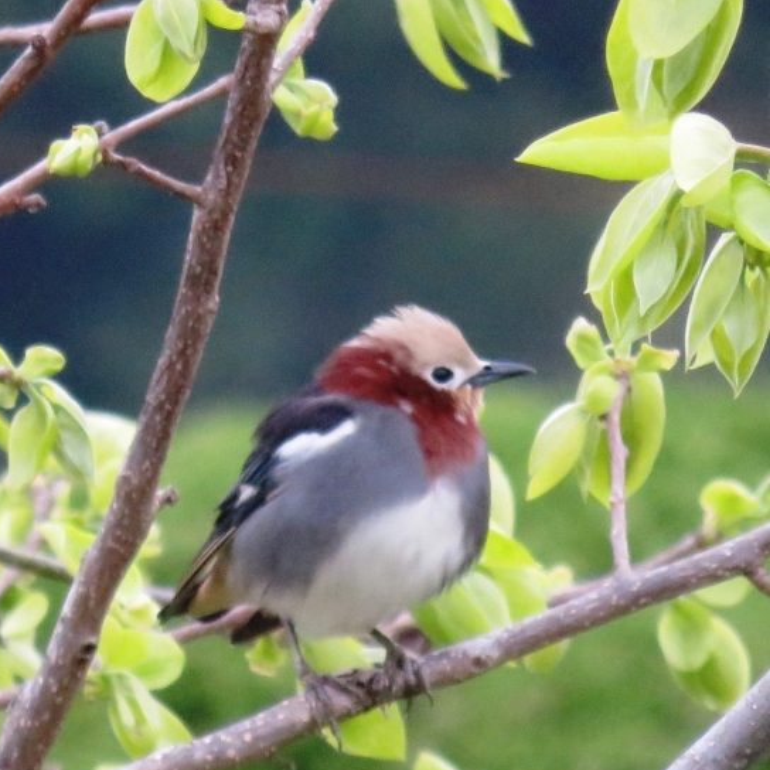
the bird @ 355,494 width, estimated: 2.8 inches
